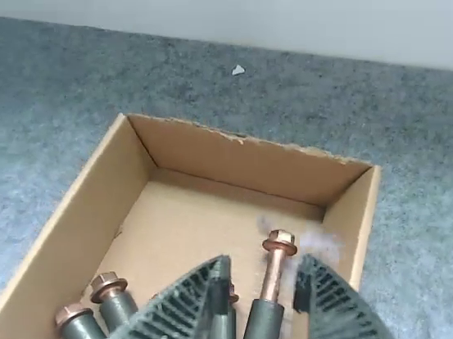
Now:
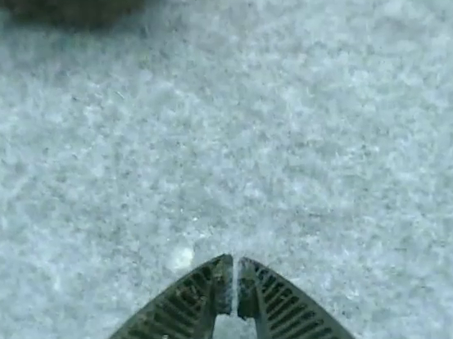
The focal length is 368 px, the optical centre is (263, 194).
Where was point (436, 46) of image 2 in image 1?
out of view
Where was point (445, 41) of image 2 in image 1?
out of view
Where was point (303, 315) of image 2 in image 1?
on the gripper
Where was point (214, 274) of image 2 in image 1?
on the gripper
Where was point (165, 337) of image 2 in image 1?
on the gripper
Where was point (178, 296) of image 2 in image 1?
on the gripper
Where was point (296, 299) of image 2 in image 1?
on the gripper
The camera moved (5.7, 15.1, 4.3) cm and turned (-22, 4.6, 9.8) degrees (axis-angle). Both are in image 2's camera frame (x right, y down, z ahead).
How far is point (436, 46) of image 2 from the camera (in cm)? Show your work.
In image 1: out of view, so can't triangulate
Estimated depth ≈ 14.6 cm
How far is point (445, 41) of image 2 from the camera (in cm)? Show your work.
In image 1: out of view, so can't triangulate
Estimated depth ≈ 14.6 cm
